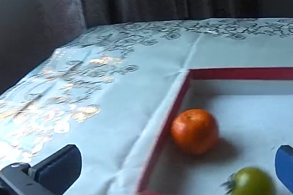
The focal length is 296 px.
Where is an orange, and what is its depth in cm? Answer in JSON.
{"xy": [195, 132], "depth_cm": 25.1}
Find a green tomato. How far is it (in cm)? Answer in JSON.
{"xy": [252, 186], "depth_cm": 19.2}
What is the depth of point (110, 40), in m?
0.574
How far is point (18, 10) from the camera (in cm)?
73.1
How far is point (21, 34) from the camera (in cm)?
75.1
